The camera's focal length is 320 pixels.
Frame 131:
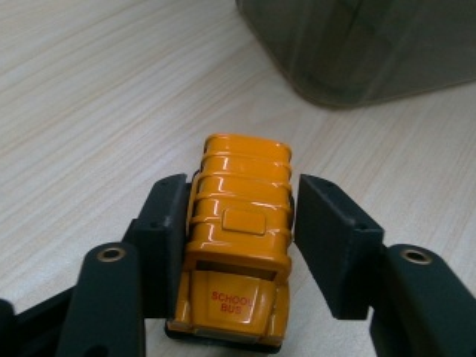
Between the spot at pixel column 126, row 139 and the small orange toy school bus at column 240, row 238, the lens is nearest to the small orange toy school bus at column 240, row 238.
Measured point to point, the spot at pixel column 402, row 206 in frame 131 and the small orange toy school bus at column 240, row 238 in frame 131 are 0.09 metres apart.
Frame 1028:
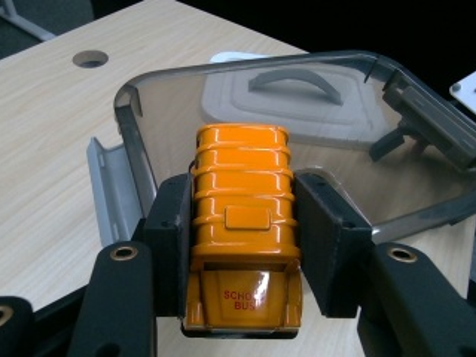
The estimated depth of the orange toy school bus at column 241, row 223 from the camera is 0.09 metres.
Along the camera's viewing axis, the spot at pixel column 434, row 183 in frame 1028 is 0.26 metres out.
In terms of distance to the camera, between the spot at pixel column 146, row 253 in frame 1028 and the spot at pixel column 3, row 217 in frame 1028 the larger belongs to the spot at pixel column 3, row 217 in frame 1028.
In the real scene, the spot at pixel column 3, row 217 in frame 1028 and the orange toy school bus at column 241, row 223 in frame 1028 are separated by 0.28 metres, point to point.
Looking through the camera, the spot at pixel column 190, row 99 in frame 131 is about 0.16 metres away.
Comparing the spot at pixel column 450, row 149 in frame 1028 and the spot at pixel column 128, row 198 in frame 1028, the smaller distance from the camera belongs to the spot at pixel column 128, row 198 in frame 1028.
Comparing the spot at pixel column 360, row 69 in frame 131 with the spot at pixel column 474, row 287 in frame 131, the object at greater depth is the spot at pixel column 360, row 69 in frame 131.
